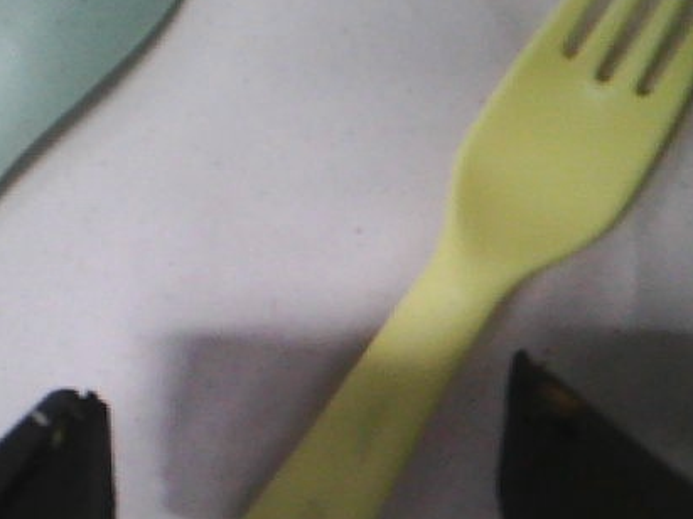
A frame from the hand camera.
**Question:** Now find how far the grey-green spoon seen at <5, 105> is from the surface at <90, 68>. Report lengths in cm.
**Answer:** 1.7 centimeters

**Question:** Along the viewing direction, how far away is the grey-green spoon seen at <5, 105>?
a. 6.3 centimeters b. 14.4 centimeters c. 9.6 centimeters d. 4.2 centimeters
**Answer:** b

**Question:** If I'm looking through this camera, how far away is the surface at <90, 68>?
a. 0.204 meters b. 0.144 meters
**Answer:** b

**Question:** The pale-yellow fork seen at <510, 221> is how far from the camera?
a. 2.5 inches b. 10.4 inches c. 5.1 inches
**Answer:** c

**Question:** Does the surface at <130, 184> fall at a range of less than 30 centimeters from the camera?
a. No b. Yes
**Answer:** b

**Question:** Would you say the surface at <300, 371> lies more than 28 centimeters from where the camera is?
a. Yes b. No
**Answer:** b

